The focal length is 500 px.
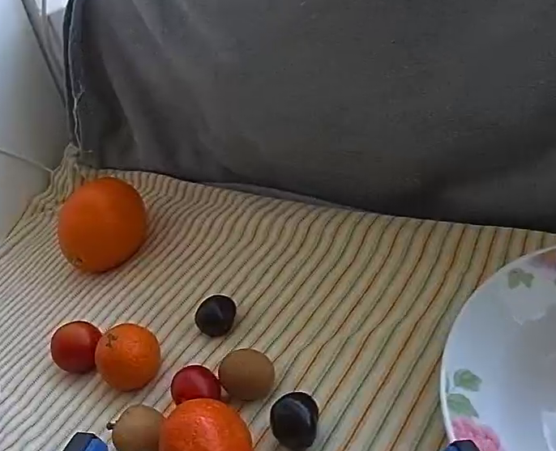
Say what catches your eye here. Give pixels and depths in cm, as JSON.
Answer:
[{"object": "small tomato", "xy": [194, 385], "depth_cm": 21.9}, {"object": "floral plate", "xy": [507, 367], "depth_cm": 19.3}]

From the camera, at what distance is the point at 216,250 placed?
1.085ft

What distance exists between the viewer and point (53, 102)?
445 millimetres

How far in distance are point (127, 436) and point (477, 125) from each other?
23.3 cm

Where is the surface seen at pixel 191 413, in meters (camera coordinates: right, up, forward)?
(-0.035, -0.074, 0.186)

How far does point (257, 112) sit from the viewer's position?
0.325 metres

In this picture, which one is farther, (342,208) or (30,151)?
(30,151)

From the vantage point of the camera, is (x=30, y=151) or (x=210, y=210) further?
(x=30, y=151)

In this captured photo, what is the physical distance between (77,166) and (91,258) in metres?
0.143

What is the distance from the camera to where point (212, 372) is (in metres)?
0.230

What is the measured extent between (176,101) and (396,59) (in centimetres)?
18.3

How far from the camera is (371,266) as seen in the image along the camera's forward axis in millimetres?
283

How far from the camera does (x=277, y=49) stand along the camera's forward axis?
0.282 m

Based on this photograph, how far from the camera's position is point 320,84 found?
0.932 feet

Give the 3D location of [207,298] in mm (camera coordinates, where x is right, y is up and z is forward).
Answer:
(-39, -40, 272)

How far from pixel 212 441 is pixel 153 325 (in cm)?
12.5

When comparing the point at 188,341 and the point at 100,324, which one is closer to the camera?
the point at 188,341

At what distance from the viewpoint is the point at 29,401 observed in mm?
261
